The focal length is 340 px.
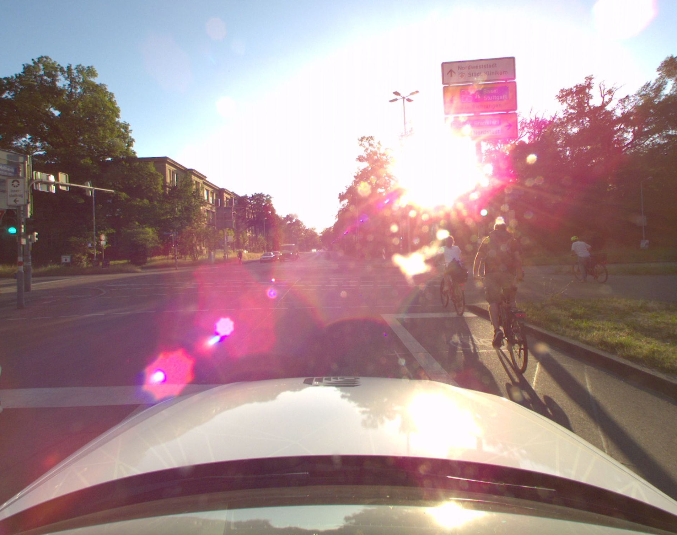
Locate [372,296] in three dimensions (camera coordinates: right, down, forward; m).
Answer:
(1.04, 0.88, 10.89)

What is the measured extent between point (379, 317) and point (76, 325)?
6.72m

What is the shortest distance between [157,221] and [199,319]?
4174 centimetres

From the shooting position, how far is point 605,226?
38726mm

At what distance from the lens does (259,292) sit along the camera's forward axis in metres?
12.5

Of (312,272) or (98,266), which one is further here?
(98,266)

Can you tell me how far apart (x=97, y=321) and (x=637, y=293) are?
1337cm

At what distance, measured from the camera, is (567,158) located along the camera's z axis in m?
37.6

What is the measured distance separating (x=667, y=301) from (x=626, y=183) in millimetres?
40615

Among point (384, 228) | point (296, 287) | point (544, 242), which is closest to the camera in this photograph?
point (296, 287)

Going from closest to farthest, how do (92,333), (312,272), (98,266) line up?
(92,333) < (312,272) < (98,266)

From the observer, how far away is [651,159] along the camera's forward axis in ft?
126

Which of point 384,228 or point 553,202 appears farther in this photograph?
point 384,228

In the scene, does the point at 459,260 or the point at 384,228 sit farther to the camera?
the point at 384,228

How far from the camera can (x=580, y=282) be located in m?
12.5

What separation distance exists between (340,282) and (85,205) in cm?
4417

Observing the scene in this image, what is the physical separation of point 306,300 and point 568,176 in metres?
37.8

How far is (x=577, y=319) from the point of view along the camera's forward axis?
20.4 feet

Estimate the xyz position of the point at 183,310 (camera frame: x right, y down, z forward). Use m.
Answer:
(-4.13, 1.13, 9.06)

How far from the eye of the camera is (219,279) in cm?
1891

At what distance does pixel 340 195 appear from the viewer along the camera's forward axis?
174 ft

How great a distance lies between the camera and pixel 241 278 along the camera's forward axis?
1878cm

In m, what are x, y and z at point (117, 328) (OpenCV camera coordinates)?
(-4.63, 1.24, 7.11)
